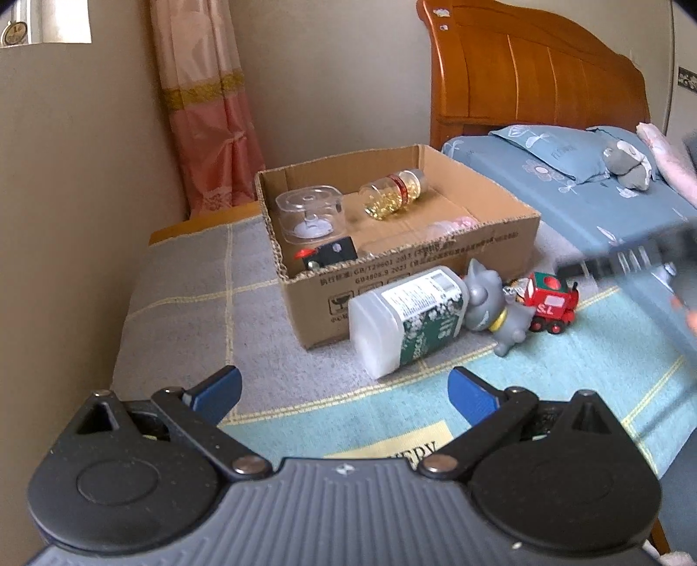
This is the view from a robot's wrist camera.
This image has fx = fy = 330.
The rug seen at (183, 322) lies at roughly 30 cm from the camera.
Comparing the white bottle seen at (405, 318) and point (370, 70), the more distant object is point (370, 70).
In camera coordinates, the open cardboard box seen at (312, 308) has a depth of 24 cm.
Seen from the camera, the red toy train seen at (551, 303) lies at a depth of 24 cm.
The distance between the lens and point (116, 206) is 42 cm.
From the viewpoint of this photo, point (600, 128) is 105 cm away.
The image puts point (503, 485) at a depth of 5 cm.
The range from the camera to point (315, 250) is 27 cm.
